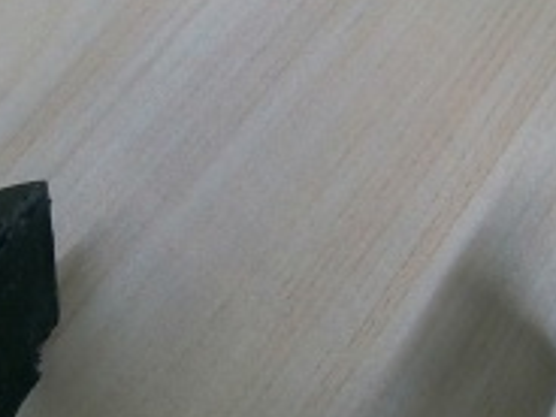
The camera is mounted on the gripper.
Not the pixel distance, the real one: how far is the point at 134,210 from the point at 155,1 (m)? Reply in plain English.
roughly 0.043 m
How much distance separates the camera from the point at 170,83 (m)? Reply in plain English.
The camera is 0.120 m from the point at 170,83.
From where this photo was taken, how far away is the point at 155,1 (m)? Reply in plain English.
0.125 m from the camera.
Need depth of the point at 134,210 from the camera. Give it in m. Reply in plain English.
It's 0.111 m away.
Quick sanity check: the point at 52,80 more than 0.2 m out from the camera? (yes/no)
No
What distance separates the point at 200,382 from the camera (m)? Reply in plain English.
It's 0.103 m away.
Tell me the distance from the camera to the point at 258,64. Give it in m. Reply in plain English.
It's 0.123 m away.
